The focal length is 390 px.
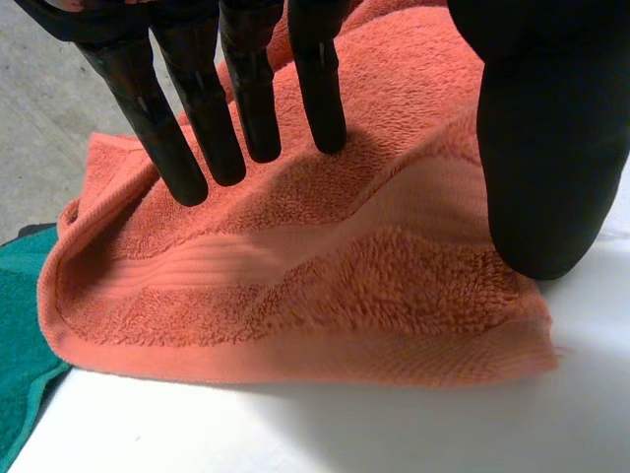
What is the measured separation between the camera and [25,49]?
54.8cm

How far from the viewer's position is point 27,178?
1.849ft

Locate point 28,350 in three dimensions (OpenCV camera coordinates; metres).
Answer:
(-0.163, 0.063, 0.217)

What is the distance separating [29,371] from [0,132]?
49.7cm

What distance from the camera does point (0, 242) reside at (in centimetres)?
55.2

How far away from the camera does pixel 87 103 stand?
0.60 meters

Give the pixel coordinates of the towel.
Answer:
(295,285)

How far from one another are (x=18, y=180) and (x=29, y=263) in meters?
0.37

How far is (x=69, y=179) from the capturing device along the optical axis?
598 mm

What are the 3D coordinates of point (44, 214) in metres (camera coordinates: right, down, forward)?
(-0.412, -0.039, 0.581)

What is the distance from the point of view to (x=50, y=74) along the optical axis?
569 mm

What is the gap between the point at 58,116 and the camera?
0.58 meters

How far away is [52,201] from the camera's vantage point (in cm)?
58.6

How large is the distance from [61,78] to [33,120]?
0.08m

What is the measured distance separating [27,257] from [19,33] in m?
0.44
